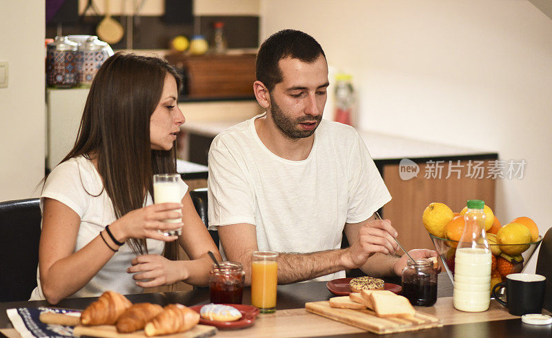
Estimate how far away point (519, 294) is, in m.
2.60
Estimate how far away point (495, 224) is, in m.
2.78
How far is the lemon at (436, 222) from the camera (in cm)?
274.4
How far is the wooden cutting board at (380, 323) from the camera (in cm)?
251.1
